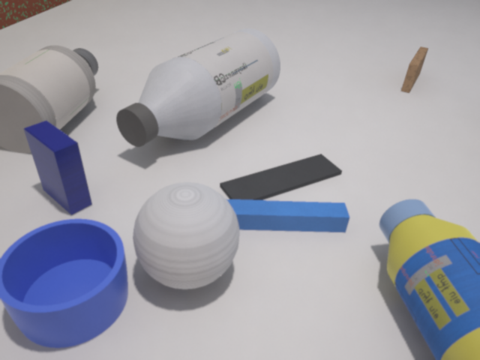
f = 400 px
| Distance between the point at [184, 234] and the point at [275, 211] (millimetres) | 84 |
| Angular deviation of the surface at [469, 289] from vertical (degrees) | 63 |
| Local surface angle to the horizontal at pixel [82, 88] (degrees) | 84 |
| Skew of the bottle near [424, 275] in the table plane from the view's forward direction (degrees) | 11 |
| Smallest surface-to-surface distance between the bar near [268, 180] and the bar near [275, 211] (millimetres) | 6 |
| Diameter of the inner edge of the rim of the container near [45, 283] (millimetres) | 52 |
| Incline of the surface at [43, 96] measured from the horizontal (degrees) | 57 |
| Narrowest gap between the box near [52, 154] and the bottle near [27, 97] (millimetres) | 35 |
